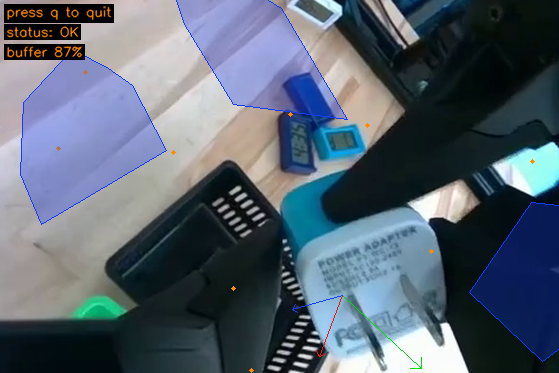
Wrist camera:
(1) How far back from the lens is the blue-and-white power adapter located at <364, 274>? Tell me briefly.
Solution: Close to 3.3 inches.
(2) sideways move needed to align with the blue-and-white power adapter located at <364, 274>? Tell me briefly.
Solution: Looks like 0.1 inches left.
